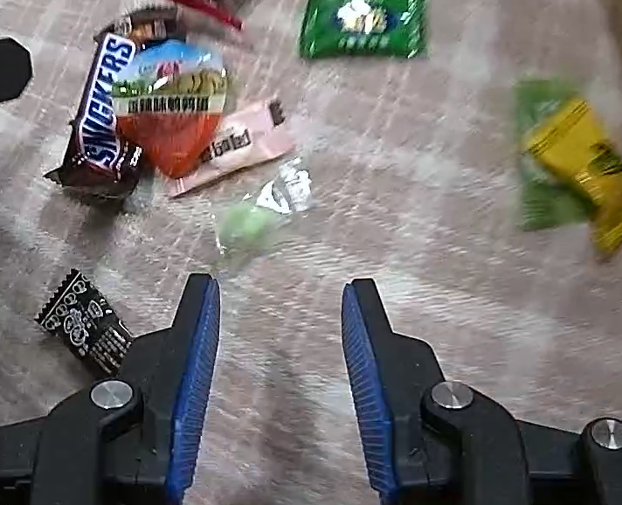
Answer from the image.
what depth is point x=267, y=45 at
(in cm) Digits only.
18.8
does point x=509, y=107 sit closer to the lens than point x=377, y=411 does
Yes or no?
no
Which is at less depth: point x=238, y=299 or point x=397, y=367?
point x=397, y=367
